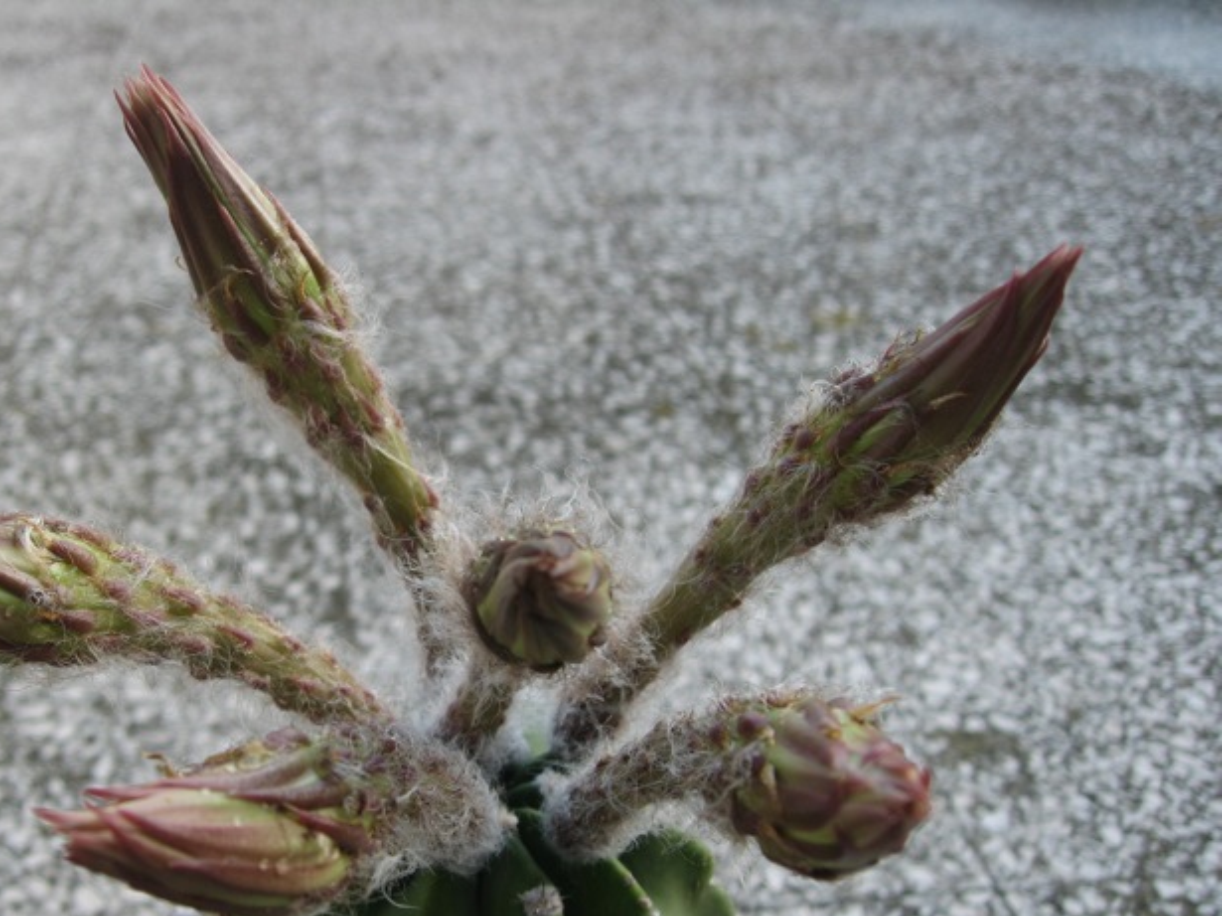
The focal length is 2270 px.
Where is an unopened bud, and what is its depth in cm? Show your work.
Pixel: (231, 833)
Edges: (40, 817), (374, 821)
Span in pixels = sqrt((374 - 40)^2 + (821 - 817)^2) = 334 px
Real span ≈ 4.2 cm
Distance = focal length * real span / span in pixels = 2270 * 4.2 / 334 = 28.5 cm
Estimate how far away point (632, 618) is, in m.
0.342
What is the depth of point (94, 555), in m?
0.317
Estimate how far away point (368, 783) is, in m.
0.312
